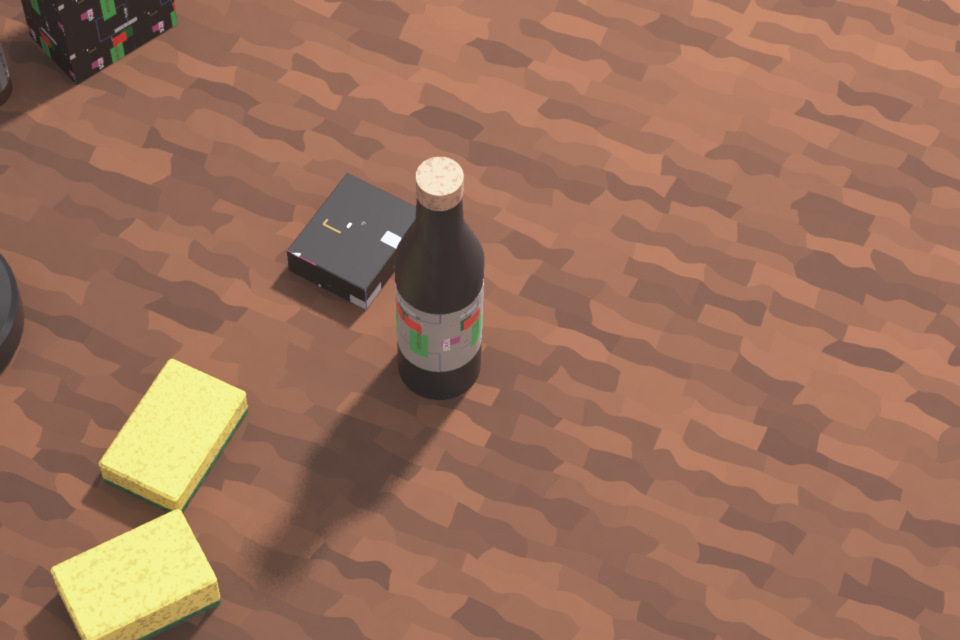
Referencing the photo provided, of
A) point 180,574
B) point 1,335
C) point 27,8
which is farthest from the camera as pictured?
point 27,8

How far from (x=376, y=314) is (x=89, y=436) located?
0.737 ft

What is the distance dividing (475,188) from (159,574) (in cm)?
40.2

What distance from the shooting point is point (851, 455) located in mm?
1473

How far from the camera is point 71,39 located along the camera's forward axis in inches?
62.66

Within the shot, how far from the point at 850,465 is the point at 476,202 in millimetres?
345

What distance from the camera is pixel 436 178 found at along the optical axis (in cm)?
130.9

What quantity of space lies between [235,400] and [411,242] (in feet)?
0.627

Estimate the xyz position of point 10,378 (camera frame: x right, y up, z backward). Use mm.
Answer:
(-336, -42, -1494)

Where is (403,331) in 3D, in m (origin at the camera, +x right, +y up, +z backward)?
(-0.053, -0.008, -1.436)

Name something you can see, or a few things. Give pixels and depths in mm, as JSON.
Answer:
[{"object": "sponge", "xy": [138, 582], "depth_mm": 1370}]

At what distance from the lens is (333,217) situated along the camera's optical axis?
1539 millimetres

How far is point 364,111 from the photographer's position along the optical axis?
64.04 inches

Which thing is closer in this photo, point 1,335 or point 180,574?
point 180,574

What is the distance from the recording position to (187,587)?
136.9 cm

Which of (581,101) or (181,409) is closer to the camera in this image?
(181,409)

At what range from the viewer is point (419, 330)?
4.646 ft

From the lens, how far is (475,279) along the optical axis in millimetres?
1380
